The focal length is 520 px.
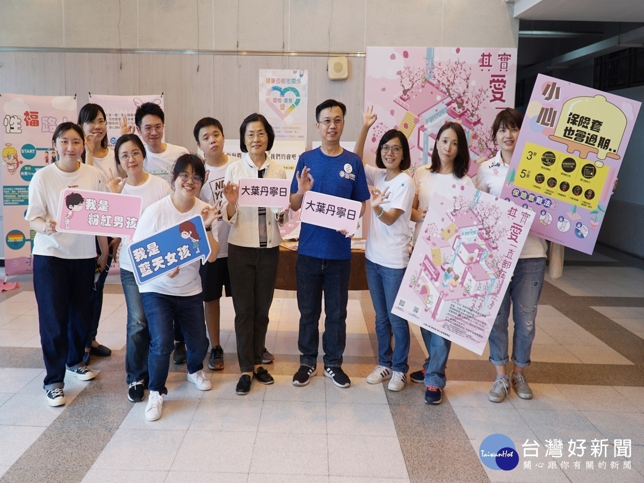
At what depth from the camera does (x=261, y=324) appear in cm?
319

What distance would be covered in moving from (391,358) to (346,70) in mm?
3430

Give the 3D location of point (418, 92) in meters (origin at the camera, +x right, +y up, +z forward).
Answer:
(1.06, 1.63, 5.66)

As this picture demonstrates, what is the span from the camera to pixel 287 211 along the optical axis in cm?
304

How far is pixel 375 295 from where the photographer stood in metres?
3.14

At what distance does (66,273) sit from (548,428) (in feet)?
8.93

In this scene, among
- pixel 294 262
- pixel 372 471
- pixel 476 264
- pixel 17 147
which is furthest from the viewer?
pixel 17 147

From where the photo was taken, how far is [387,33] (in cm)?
559

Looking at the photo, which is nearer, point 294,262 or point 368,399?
point 368,399

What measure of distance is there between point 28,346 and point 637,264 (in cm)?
720

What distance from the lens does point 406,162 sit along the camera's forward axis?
9.68 feet

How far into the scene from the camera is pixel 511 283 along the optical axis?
3.01m

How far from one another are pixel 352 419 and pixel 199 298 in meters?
1.07

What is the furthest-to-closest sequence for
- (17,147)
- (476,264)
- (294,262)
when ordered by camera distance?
(17,147) > (294,262) > (476,264)

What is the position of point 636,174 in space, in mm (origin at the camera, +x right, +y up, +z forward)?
(4633, 993, 7660)

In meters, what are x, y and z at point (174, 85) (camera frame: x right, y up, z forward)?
(-1.61, 1.70, 5.68)

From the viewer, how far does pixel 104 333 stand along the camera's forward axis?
3982 millimetres

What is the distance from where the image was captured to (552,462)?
2.43 m

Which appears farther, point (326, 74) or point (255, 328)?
point (326, 74)

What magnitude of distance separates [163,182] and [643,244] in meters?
6.95

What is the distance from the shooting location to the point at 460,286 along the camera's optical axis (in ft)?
9.39

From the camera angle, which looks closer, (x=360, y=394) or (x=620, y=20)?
(x=360, y=394)

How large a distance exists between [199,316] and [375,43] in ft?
12.8
